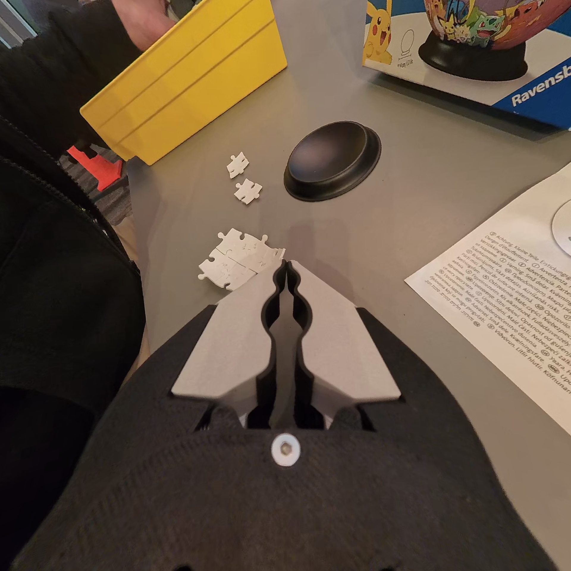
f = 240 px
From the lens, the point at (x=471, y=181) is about 160 mm away.
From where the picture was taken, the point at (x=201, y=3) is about 262 mm away.
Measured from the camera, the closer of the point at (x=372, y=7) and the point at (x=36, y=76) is the point at (x=372, y=7).
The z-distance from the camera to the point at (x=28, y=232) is 179 mm.
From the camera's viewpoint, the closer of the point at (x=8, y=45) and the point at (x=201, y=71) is the point at (x=201, y=71).
